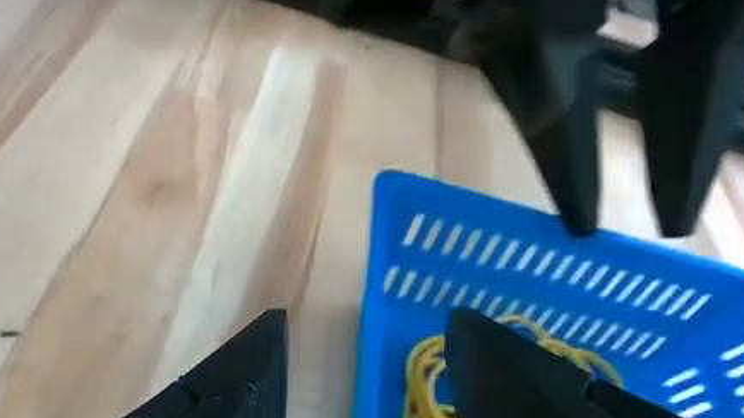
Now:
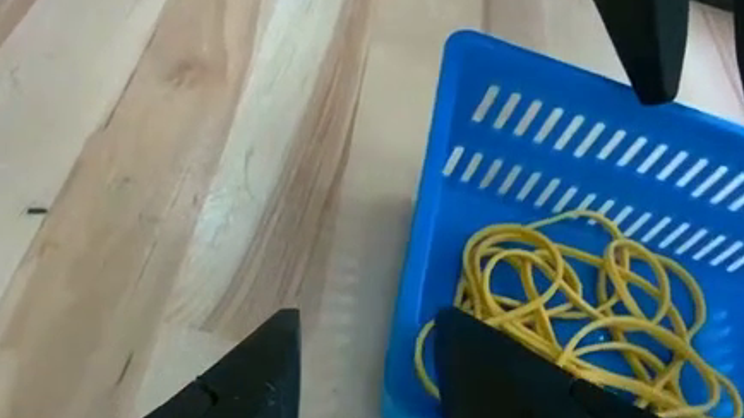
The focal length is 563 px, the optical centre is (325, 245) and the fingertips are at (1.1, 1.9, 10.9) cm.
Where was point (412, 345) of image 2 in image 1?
out of view
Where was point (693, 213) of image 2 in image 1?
[604, 310]
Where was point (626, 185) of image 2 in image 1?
[544, 291]
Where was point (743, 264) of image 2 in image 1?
[652, 352]
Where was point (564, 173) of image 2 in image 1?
[490, 284]
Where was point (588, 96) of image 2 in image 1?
[508, 221]
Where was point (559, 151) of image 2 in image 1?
[483, 265]
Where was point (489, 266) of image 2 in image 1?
[432, 376]
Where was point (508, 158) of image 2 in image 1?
[439, 274]
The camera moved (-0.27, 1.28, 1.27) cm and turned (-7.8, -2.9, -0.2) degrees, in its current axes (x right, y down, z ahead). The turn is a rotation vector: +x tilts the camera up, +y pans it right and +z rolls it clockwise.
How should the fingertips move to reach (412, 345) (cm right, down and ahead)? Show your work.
In image 1: out of view, so can't triangulate
Depth ≈ 11.2 cm
Right of the camera = (x - centre x) × depth / focal length = (412 - 325) × 11.2 / 563 = 1.7 cm
Down from the camera = (y - centre y) × depth / focal length = (345 - 245) × 11.2 / 563 = 2.0 cm
From the fingertips = (right, down, depth) - fingertips = (1.7, 2.0, 11.2) - (1.1, 1.9, 10.9) = (0.6, 0.1, 0.3) cm
Between the fingers? yes
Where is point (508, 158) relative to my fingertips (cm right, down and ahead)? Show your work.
In image 1: (439, 274)
Lens distortion: small
Corrected for the turn = (439, 274) rotated by (7.8, 2.9, 0.2) degrees = (469, 198)
Disparity in y = 198 - 158 = 40 px
Pixels from centre = 198 - 245 = -47 px
Depth = (focal length × move down - pixels from centre × move ahead) / disparity = (563 × 1.28 - (-47) × 1.27) / 40 = (720.64 - (-59.69)) / 40 = 780.33 / 40 = 19.5 cm
Right of the camera = (x - centre x) × depth / focal length = (508 - 325) × 19.5 / 563 = 6.3 cm
Down from the camera = (y - centre y) × depth / focal length = (158 - 245) × 19.5 / 563 = -3.0 cm
From the fingertips = (right, down, depth) - fingertips = (6.3, -3.0, 19.5) - (1.1, 1.9, 10.9) = (5.2, -4.9, 8.6) cm
Between the fingers? no
